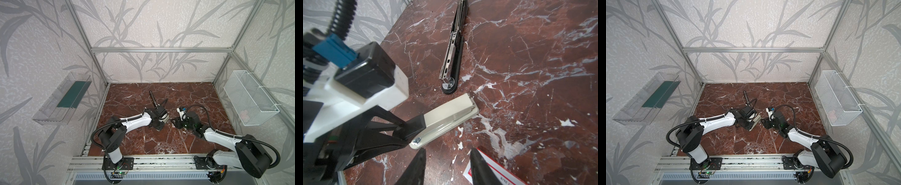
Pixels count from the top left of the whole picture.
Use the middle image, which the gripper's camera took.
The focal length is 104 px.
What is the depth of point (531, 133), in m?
0.140
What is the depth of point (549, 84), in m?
0.153
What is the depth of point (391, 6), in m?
0.612
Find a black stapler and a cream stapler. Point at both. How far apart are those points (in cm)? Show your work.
Black stapler: at (454, 52), depth: about 24.0 cm
Cream stapler: at (449, 115), depth: about 16.2 cm
Difference in the image plane: about 12.0 cm
Depth difference = 24.0 - 16.2 = 7.8 cm
Total distance = sqrt(difference in the image plane^2 + depth difference^2) = sqrt(12.0^2 + 7.8^2) = 14.3 cm
